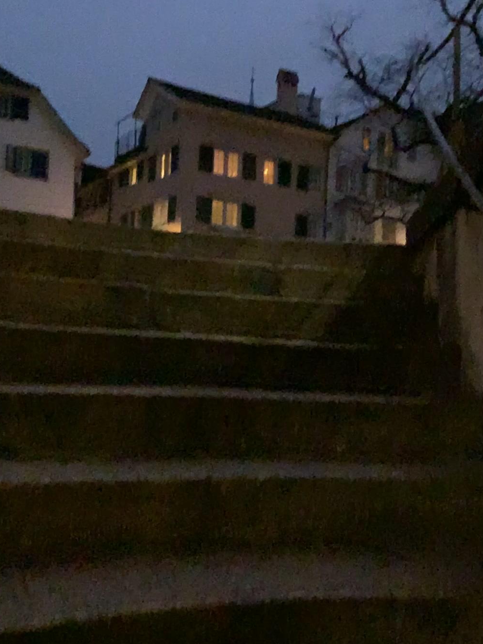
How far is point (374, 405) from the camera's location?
2.36m

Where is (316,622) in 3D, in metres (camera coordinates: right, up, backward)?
(0.15, -0.59, -1.51)

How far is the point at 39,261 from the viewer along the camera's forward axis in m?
2.83

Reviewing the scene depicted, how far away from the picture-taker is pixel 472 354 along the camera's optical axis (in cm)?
238

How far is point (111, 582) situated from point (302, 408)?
2.93 feet

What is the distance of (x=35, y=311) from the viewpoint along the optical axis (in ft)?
8.31

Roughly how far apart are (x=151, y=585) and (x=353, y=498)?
0.55 meters

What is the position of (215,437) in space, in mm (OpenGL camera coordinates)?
(-70, -319, -2125)

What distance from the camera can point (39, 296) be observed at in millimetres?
2615

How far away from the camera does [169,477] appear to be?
5.82ft

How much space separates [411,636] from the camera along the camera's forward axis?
1.54 m

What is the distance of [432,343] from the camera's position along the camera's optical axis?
2.71m

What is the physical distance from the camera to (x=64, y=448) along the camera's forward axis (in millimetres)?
1932

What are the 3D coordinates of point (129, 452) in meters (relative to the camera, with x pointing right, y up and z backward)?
(-0.29, -0.33, -1.98)

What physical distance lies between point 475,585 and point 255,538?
1.65 feet
